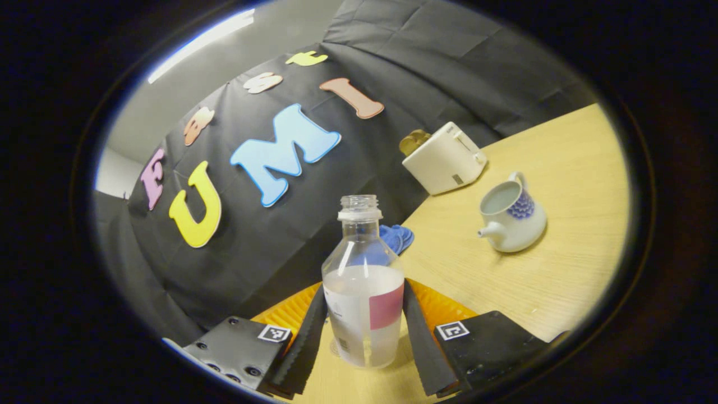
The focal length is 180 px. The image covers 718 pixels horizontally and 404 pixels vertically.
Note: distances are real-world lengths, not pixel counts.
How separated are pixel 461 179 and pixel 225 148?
33.36 inches

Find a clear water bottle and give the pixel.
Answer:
(364, 292)

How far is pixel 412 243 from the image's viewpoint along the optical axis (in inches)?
17.14

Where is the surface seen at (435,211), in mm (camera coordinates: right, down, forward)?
(218, 20, 486)

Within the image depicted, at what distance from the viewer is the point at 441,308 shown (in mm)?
85

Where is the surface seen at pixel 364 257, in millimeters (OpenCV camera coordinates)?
(3, 38, 109)

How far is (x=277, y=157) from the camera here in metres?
0.566

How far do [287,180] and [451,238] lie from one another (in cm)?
52.2

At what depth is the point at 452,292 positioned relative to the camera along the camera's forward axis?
7.76 inches

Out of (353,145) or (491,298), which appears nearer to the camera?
(491,298)

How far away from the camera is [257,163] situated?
0.557 m

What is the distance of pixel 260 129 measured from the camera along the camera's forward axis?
571 mm

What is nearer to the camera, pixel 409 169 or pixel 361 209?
pixel 361 209

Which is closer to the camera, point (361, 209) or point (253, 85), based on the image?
point (361, 209)

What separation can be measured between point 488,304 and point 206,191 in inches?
34.71

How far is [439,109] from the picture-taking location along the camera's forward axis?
2.007ft

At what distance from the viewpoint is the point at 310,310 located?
92mm

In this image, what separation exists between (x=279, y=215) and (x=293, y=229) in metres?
0.073

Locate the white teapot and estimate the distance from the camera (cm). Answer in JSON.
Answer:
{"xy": [514, 215], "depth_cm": 13.1}
